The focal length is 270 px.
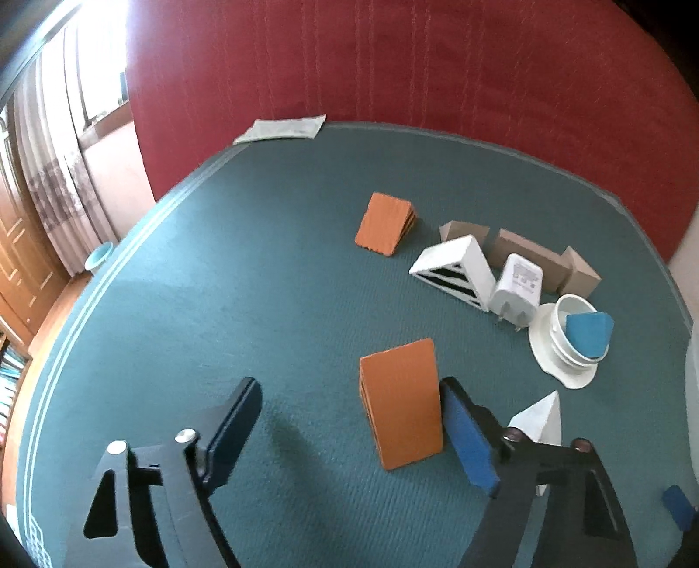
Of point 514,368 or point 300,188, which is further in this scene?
point 300,188

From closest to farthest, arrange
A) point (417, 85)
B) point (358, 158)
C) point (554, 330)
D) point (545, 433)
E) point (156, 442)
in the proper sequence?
point (545, 433) < point (156, 442) < point (554, 330) < point (358, 158) < point (417, 85)

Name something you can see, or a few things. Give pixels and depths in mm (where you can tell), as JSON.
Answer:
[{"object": "white plug adapter", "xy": [518, 289], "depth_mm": 139}, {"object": "paper sheet", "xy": [282, 128], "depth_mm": 382}, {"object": "blue wedge", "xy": [588, 334]}, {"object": "white cup", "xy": [566, 345], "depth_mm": 116}, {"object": "white striped wedge", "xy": [457, 271], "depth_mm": 149}, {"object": "orange wedge block", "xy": [400, 402], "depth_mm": 98}]

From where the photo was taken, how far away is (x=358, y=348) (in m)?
0.143

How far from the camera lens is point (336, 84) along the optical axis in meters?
0.376

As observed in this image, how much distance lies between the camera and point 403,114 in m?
0.405

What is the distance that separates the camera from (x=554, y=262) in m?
0.149

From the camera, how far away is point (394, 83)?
36.1 cm

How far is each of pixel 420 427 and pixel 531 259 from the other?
0.462ft

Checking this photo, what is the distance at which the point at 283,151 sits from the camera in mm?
326

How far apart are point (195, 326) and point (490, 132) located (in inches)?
22.03

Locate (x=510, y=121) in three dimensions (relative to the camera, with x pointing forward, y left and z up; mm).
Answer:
(359, -305, 353)

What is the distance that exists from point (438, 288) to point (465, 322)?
0.030 m

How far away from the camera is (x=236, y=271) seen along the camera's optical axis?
18.1cm

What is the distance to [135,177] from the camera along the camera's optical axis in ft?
2.814

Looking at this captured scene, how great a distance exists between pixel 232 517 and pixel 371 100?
575 mm

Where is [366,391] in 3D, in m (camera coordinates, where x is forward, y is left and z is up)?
(0.097, -0.006, -0.032)

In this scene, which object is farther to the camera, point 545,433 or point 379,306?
point 379,306
